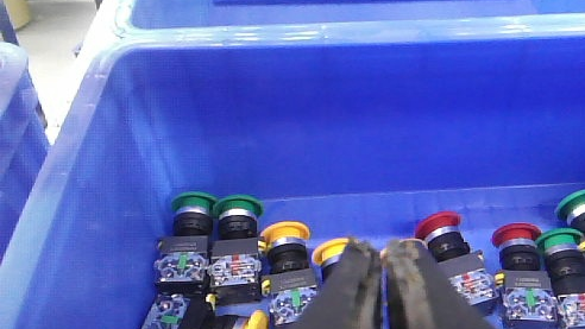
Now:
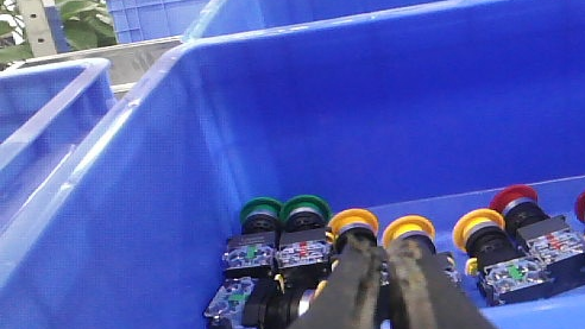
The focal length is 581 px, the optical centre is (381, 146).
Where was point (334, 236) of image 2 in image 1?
[268, 248]
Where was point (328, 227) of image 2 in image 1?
[261, 236]
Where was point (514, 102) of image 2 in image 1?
[455, 126]
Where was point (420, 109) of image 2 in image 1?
[363, 125]
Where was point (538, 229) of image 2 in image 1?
[456, 266]
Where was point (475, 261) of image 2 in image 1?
hidden
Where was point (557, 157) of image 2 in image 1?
[485, 171]
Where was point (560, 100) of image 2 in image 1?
[499, 128]
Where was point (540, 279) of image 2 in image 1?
hidden
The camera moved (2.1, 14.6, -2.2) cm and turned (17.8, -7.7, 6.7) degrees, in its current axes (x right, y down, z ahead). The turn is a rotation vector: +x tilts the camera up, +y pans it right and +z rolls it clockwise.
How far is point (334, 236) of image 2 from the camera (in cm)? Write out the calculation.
Match in image 1: (268, 248)
Lens distortion: small
Without the rotation = (268, 248) rotated by (-17.8, 7.7, -6.7) degrees = (365, 458)
Parallax in y = 458 - 236 = 222 px
Pixels from centre = 458 - 146 = 312 px
Depth = (focal length * move down - pixels from centre * move ahead) / parallax = (581 * 14.6 - 312 * (-2.2)) / 222 = (8482.6 - (-686.4)) / 222 = 9169 / 222 = 41.3 cm
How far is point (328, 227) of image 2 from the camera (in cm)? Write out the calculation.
Match in image 1: (261, 236)
Lens distortion: small
Without the rotation = (261, 236) rotated by (-17.8, 7.7, -6.7) degrees = (356, 444)
Parallax in y = 444 - 227 = 217 px
Pixels from centre = 444 - 146 = 298 px
Depth = (focal length * move down - pixels from centre * move ahead) / parallax = (581 * 14.6 - 298 * (-2.2)) / 217 = (8482.6 - (-655.6)) / 217 = 9138.2 / 217 = 42.1 cm
